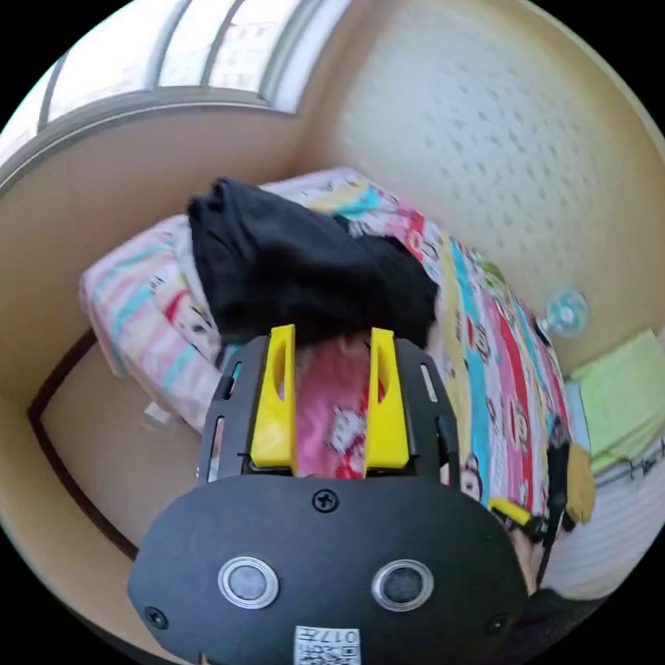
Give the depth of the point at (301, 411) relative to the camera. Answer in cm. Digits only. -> 32.0
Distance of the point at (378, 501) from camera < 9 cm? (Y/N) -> Y
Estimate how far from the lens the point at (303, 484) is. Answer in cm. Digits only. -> 4.9
